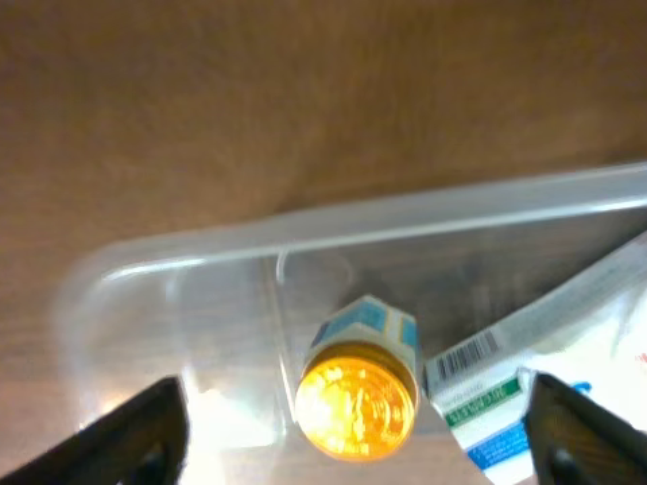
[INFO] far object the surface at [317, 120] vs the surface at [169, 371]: The surface at [169, 371]
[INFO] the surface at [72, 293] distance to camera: 8.7in
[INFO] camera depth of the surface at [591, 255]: 6.5in
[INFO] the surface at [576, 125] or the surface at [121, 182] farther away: The surface at [121, 182]
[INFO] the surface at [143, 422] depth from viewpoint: 3.1in
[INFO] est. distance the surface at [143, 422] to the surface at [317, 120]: 5.1in
